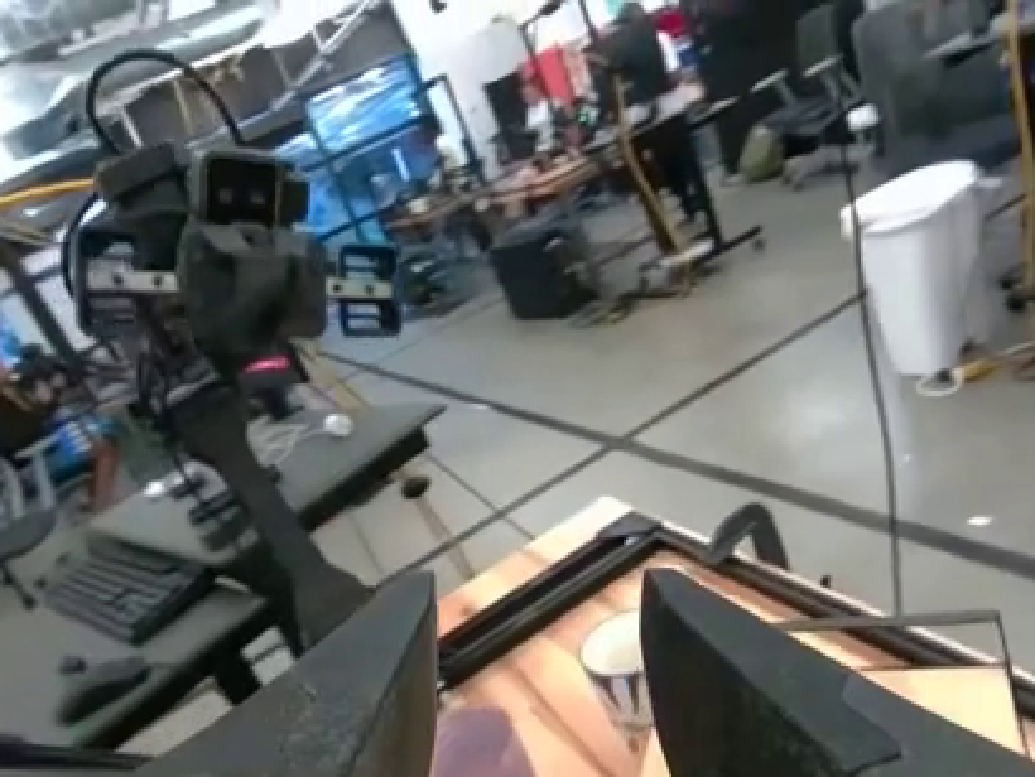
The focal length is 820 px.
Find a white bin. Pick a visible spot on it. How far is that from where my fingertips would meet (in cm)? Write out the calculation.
Where the fingertips would meet: at (549, 598), depth ≈ 10.9 cm
White bin: at (925, 266), depth ≈ 263.3 cm
Forward = object depth - fingertip depth = 263.3 - 10.9 = 252.4 cm
Right of the fingertips ≈ 146.4 cm
Down from the fingertips ≈ -64.3 cm
Total distance = sqrt(forward^2 + right^2 + down^2) = sqrt(252.4^2 + 146.4^2 + (-64.3)^2) = 298.8 cm
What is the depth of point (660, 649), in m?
0.098
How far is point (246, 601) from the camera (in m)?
1.132
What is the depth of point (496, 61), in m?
5.409
